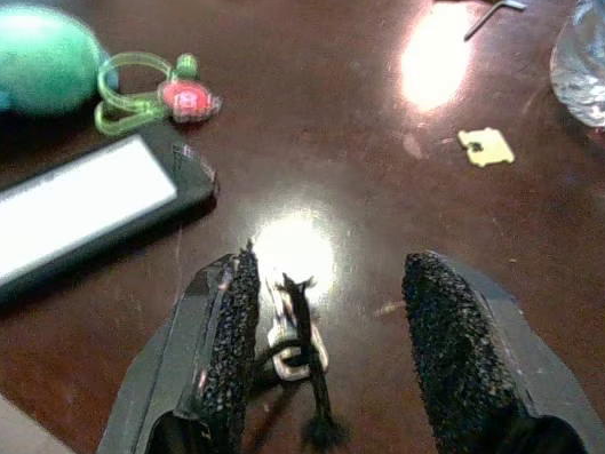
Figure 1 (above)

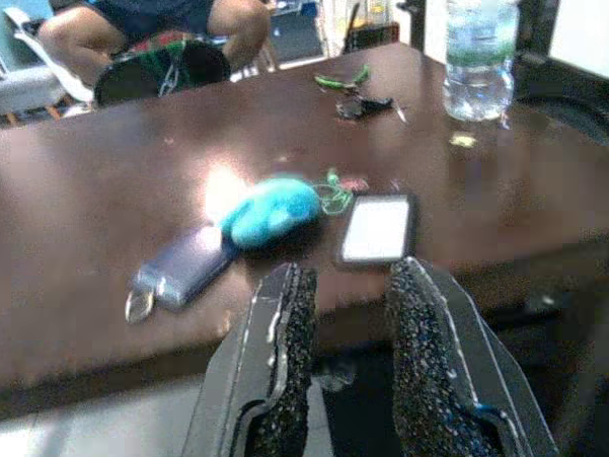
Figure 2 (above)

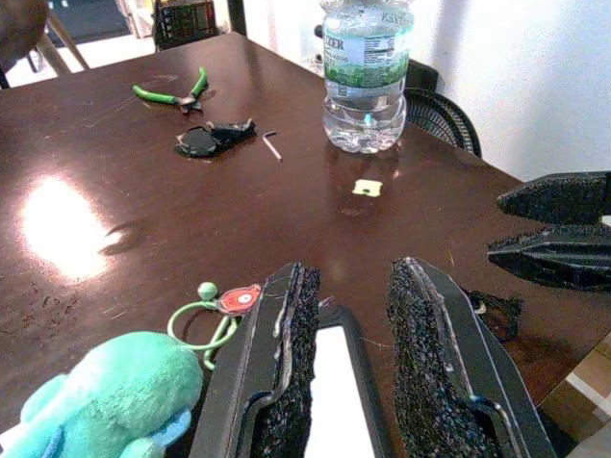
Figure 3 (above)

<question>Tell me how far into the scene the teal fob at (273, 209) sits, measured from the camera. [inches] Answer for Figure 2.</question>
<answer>Depth: 13.6 inches.</answer>
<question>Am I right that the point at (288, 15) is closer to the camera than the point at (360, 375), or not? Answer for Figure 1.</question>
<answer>no</answer>
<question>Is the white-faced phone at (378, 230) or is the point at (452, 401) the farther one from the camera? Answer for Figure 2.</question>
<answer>The white-faced phone at (378, 230) is farther.</answer>
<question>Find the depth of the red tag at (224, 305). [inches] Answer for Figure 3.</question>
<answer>The red tag at (224, 305) sits about 9.9 inches away.</answer>
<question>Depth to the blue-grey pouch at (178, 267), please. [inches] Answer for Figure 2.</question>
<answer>Estimated at 14.0 inches.</answer>
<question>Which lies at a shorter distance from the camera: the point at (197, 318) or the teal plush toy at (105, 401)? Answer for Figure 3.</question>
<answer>The teal plush toy at (105, 401) sits closer.</answer>
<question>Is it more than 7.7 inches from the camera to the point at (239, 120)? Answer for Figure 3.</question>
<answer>yes</answer>
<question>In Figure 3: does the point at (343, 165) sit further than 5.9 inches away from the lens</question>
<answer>yes</answer>
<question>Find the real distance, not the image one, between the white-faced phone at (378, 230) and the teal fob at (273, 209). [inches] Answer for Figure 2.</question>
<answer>Somewhere around 3.5 inches.</answer>
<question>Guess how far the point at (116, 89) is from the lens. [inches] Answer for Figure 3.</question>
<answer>I'd say 19.6 inches.</answer>
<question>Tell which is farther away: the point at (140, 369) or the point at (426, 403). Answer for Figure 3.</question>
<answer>The point at (140, 369), it's more distant.</answer>
